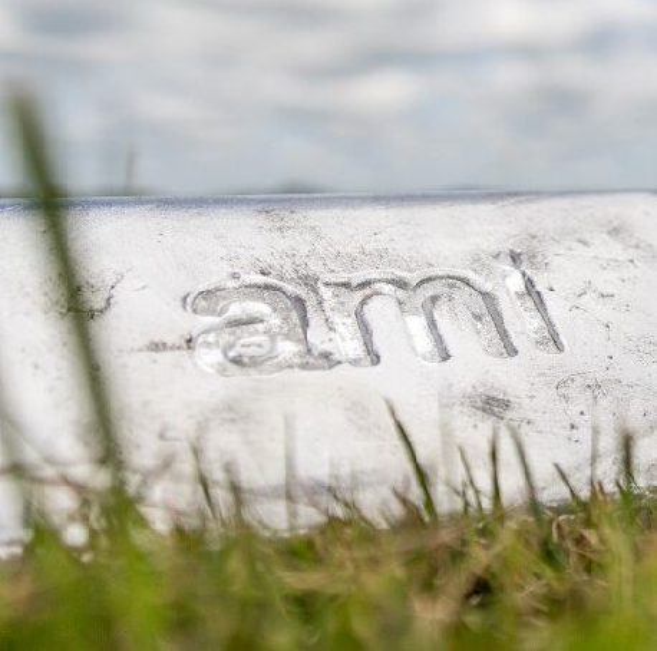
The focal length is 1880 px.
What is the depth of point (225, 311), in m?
0.295
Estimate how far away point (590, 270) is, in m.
0.325
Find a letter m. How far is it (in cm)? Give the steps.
Pixel: (421, 313)
Edge pixels: (323, 307), (502, 320)
Size in the image = √((502 - 323)² + (320 - 307)²) = 179 px
Actual size ≈ 2.9 cm
Distance from the camera = focal length · actual size / size in the image = 1880 · 2.9 / 179 = 30.5 cm
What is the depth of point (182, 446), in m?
0.271
